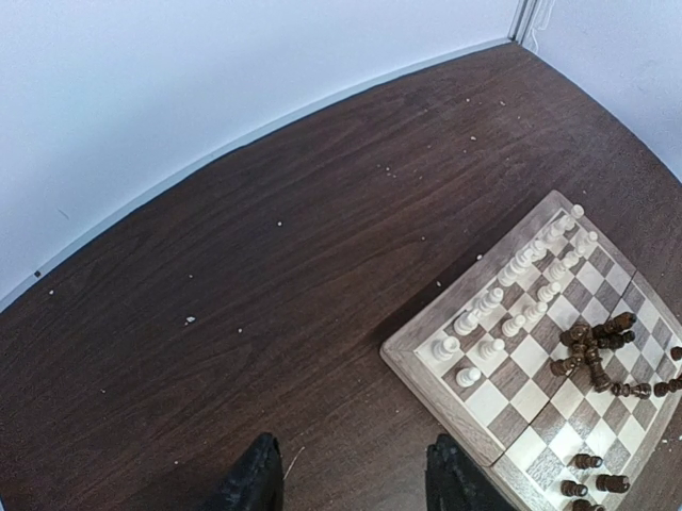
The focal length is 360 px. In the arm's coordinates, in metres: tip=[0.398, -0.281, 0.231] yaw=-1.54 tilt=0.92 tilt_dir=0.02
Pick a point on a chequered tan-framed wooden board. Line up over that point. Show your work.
Chequered tan-framed wooden board: pixel (524, 419)
Going straight down, the gripper lands at: (351, 445)
Offset right in the image ~ 0.151 m
Offset up in the image ~ 0.012 m
Image right, in the arm's axes = (cos(yaw), sin(yaw)) = (cos(-1.54), sin(-1.54)) = (0.031, -1.000)
Image up, in the arm's axes = (-sin(yaw), cos(yaw)) = (1.000, 0.031)
Move = offset right * image right + offset up * image up = 0.151 * (0.031, -1.000) + 0.012 * (1.000, 0.031) = (0.017, -0.151) m
Goal = tip + move = (0.398, -0.281) + (0.017, -0.151) = (0.415, -0.432) m
Length of the move = sqrt(0.017**2 + (-0.151)**2) = 0.152 m
Lined up already (within 0.02 m)? 0.152 >= 0.02, so no
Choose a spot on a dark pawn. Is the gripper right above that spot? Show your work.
Dark pawn: pixel (571, 489)
Going straight down, the gripper lands at: (351, 445)
Offset right in the image ~ 0.193 m
Offset up in the image ~ -0.059 m
Image right, in the arm's axes = (cos(yaw), sin(yaw)) = (cos(-1.54), sin(-1.54)) = (0.031, -1.000)
Image up, in the arm's axes = (-sin(yaw), cos(yaw)) = (1.000, 0.031)
Move = offset right * image right + offset up * image up = 0.193 * (0.031, -1.000) + (-0.059) * (1.000, 0.031) = (-0.053, -0.195) m
Goal = tip + move = (0.398, -0.281) + (-0.053, -0.195) = (0.345, -0.476) m
Length of the move = sqrt((-0.053)**2 + (-0.195)**2) = 0.202 m
Lined up (within 0.02 m)? 0.202 >= 0.02, so no
